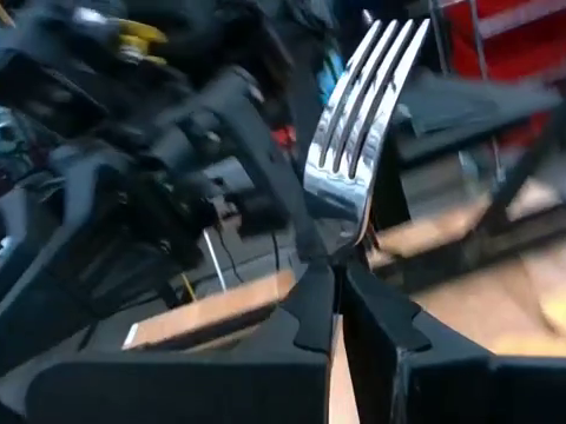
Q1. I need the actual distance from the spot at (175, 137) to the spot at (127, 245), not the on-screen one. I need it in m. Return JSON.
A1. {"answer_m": 0.049}

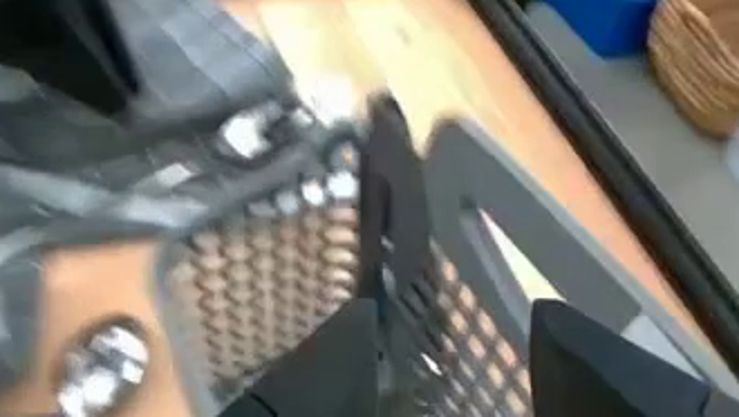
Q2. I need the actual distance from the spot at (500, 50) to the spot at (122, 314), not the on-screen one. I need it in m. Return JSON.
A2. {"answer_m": 0.332}

